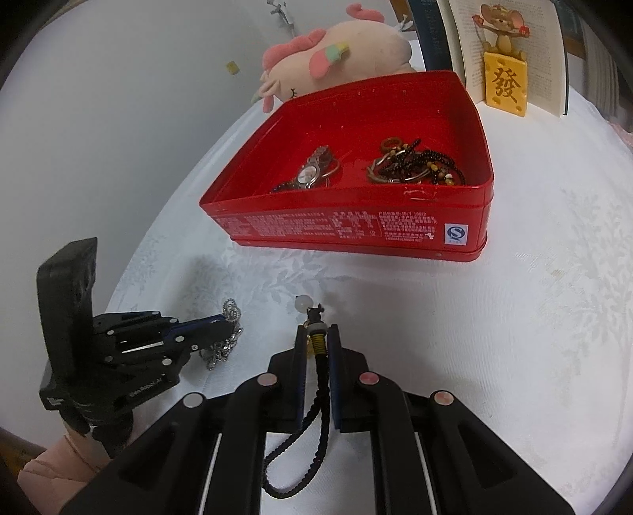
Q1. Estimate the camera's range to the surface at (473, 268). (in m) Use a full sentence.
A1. The surface at (473, 268) has a depth from the camera of 0.143m.

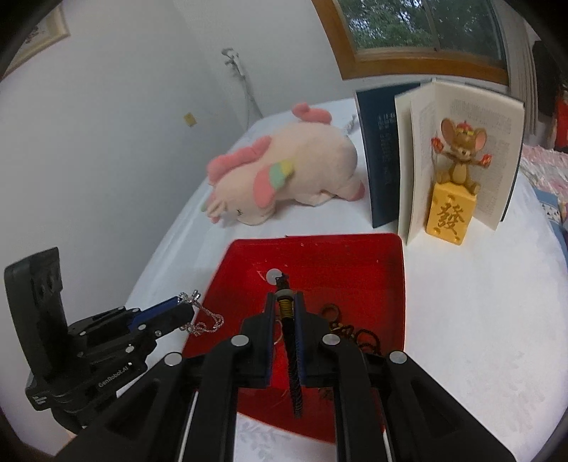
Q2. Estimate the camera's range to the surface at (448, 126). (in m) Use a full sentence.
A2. The surface at (448, 126) has a depth from the camera of 0.181m.

